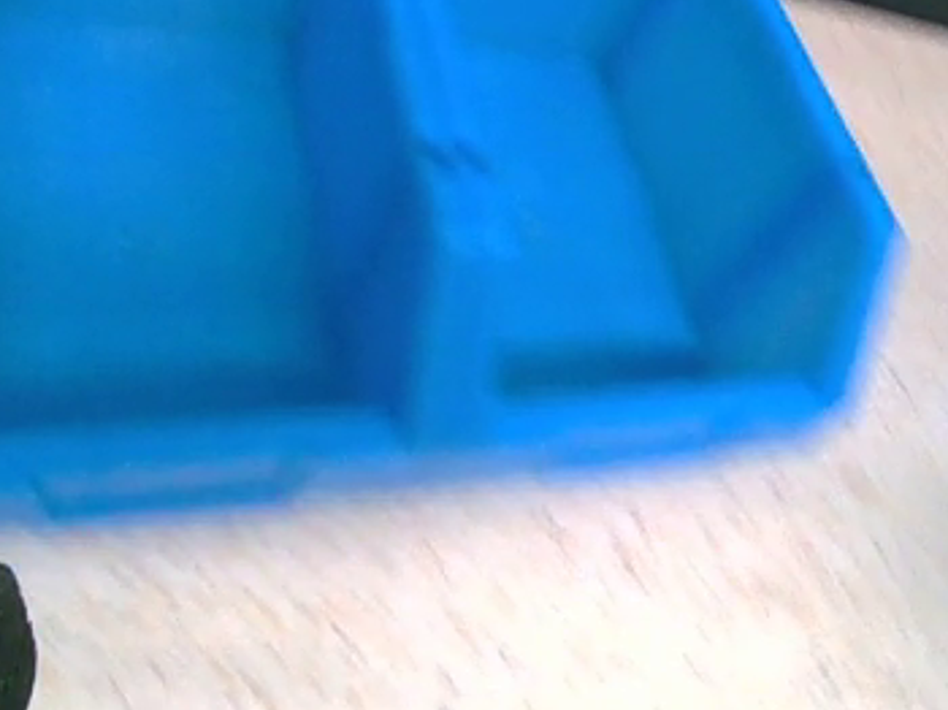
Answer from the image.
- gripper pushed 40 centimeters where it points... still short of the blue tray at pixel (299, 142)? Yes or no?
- no
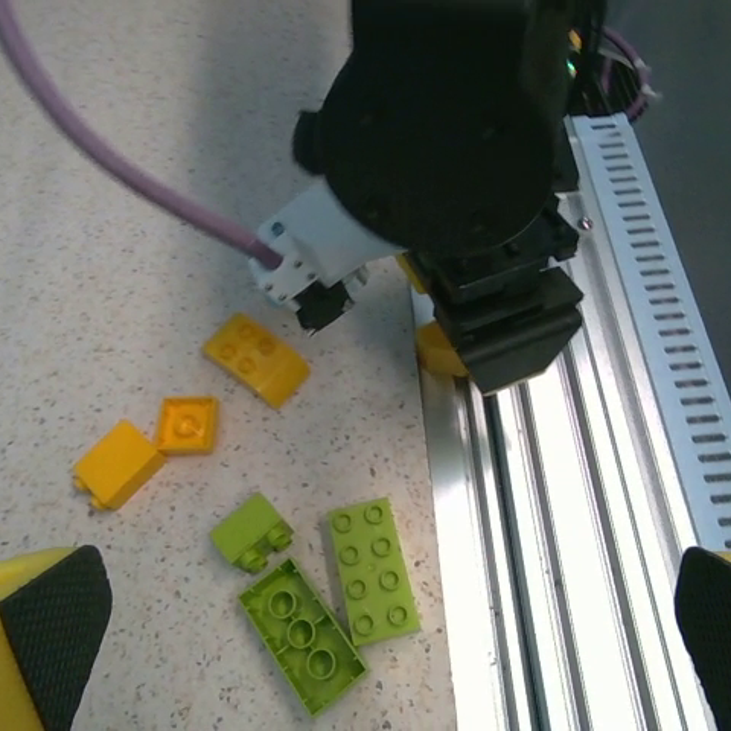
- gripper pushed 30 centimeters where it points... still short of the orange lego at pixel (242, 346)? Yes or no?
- no
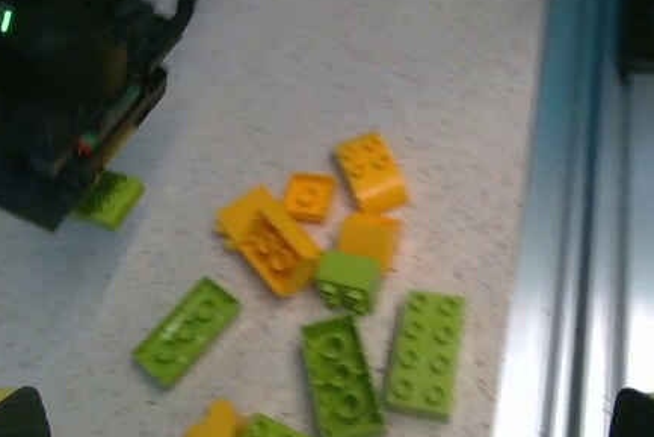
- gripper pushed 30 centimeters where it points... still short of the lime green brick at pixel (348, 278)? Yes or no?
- no
